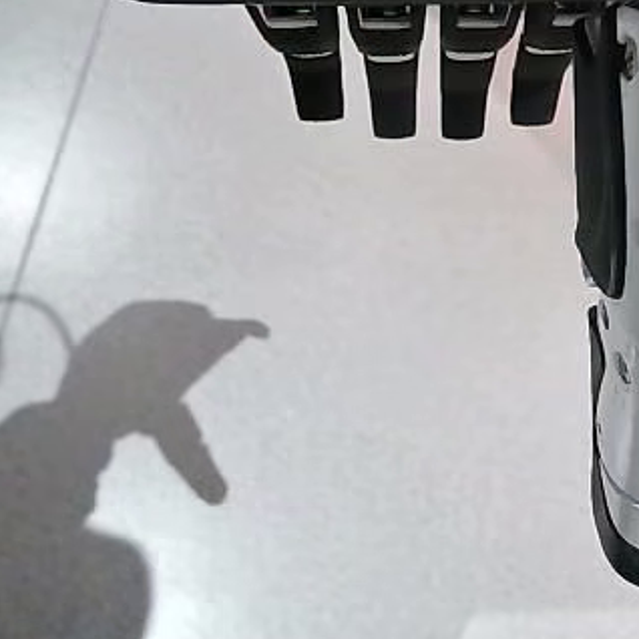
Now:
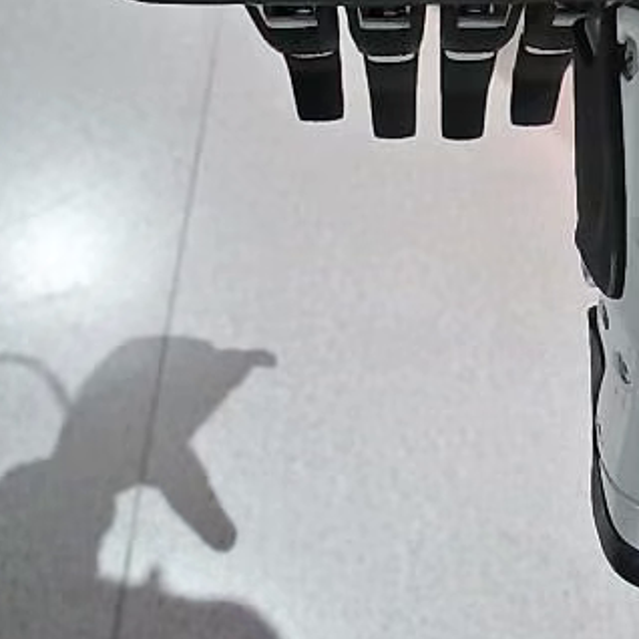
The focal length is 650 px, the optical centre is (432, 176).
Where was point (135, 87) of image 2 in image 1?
out of view
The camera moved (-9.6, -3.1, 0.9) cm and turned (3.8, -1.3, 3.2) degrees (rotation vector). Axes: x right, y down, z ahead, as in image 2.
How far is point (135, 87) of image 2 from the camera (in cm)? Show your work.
In image 1: out of view, so can't triangulate
Depth ≈ 66.3 cm
